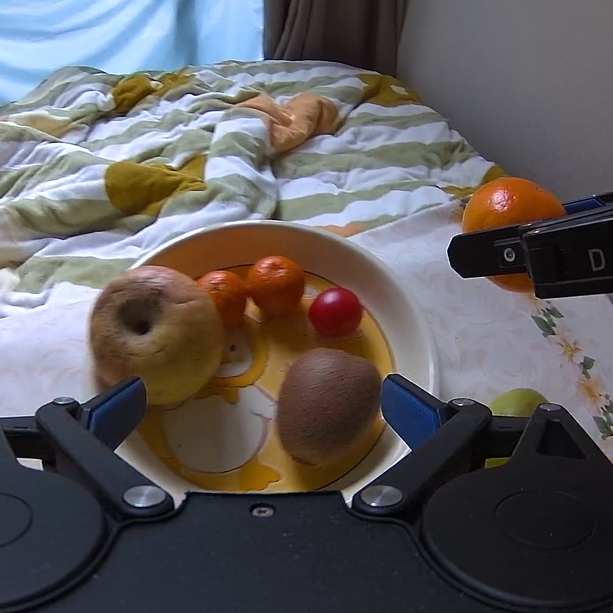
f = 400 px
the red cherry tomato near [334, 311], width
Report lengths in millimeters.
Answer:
33
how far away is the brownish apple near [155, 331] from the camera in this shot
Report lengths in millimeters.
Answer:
182
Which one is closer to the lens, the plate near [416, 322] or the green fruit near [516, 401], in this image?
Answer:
green fruit
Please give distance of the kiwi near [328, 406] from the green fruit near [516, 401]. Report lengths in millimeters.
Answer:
110
